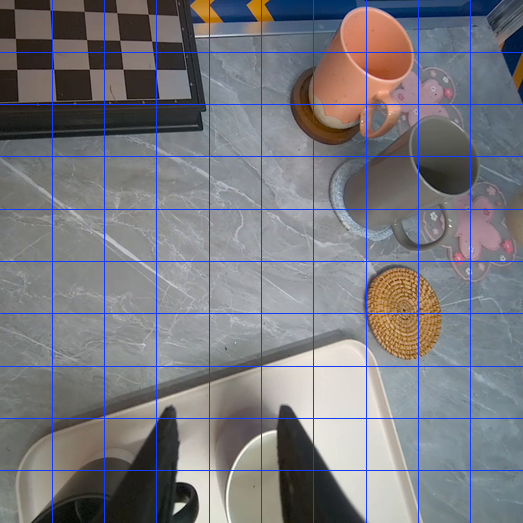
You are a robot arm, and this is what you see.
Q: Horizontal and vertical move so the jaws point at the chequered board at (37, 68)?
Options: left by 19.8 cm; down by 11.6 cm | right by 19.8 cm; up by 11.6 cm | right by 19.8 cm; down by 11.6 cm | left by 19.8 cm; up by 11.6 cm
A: left by 19.8 cm; up by 11.6 cm
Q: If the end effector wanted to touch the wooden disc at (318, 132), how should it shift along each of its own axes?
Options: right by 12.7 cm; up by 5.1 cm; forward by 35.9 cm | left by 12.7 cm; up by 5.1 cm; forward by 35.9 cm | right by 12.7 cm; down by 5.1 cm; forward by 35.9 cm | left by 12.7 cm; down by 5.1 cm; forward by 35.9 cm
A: right by 12.7 cm; up by 5.1 cm; forward by 35.9 cm
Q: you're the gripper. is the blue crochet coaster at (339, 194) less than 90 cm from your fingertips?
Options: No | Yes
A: Yes
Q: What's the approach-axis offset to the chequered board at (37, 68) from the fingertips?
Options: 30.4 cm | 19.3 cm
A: 30.4 cm
